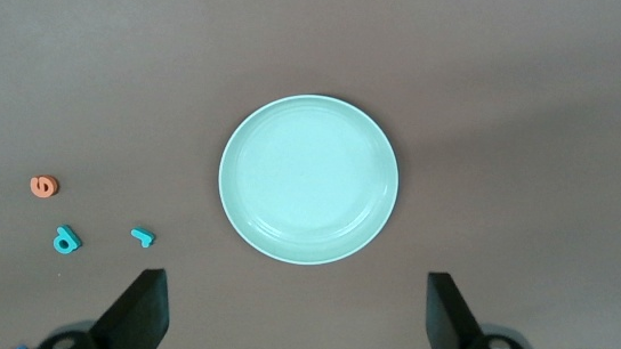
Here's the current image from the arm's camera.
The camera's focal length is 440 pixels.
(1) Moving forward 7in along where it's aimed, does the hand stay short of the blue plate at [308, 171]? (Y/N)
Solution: Y
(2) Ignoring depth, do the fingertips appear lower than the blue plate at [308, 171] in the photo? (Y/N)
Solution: Y
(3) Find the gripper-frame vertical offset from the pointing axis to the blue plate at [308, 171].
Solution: down 1.5in
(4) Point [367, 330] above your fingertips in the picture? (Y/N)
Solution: N
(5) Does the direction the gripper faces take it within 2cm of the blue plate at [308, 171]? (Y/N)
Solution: N
